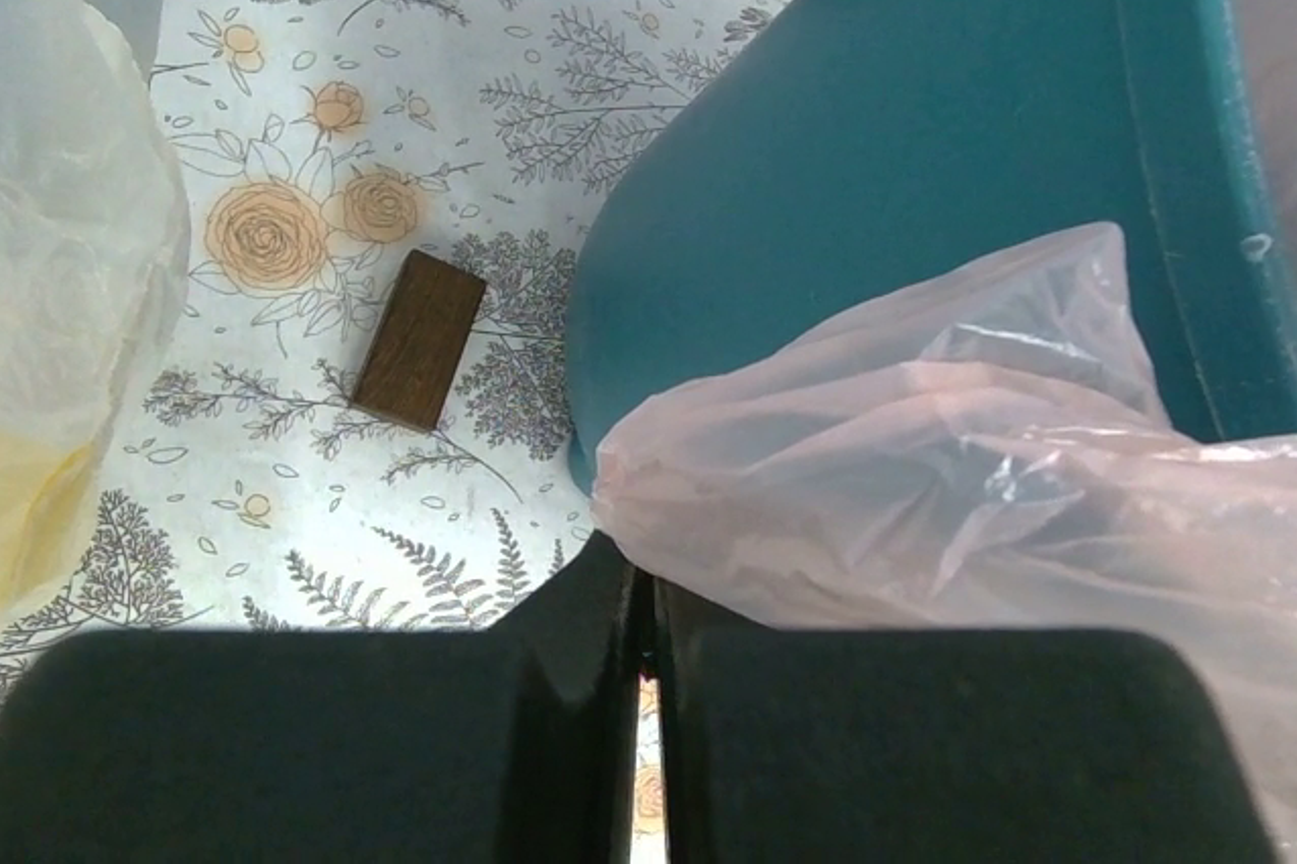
Could you tell me the width of the wooden block?

Measured across, the wooden block comes to 1.1 inches.

Please report the distance between the lens and the trash bag at (925, 476).

The picture puts the trash bag at (925, 476) at a depth of 4.0 inches.

In the real world, how long is the wooden block?

From one end to the other, the wooden block is roughly 2.3 inches.

Not the pixel distance, the real one: how far is the wooden block at (427, 314) from the trash bag at (925, 476)?

distance from the wooden block at (427, 314) to the trash bag at (925, 476) is roughly 9.5 inches

how far away is the wooden block from the camera in this shot

From the viewpoint of this photo, the wooden block is 12.2 inches away.

